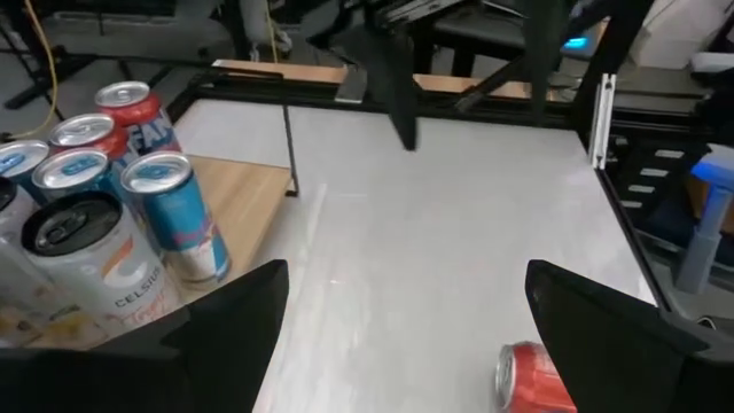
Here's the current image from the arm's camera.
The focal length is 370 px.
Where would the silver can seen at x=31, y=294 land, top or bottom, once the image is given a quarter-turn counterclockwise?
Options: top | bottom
bottom
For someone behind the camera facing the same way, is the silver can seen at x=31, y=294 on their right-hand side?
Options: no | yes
no
